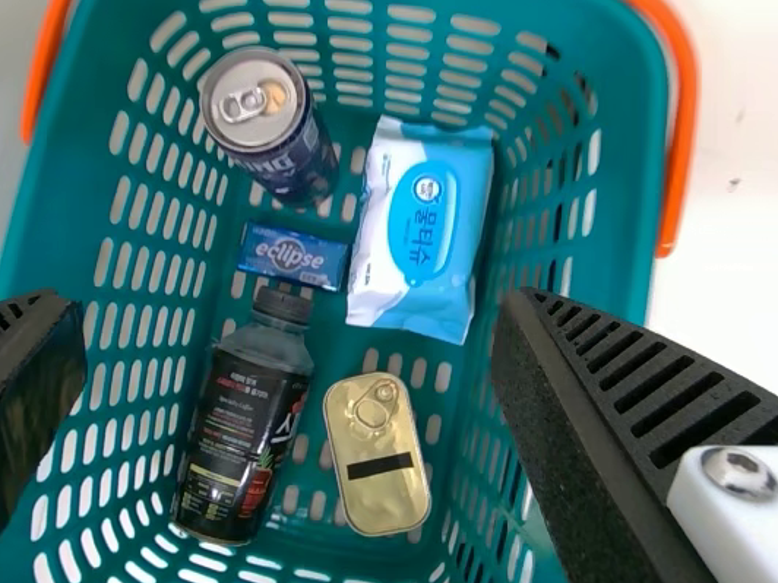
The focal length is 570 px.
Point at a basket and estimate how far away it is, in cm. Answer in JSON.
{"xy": [446, 25], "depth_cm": 30.2}
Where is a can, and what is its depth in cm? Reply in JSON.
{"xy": [258, 105], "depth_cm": 28.5}
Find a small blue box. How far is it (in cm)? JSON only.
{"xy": [274, 252], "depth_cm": 41.1}
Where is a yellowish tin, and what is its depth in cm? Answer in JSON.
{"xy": [367, 409], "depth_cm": 36.9}
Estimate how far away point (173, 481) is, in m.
0.399
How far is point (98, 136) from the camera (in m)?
0.272
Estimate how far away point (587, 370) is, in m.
0.088
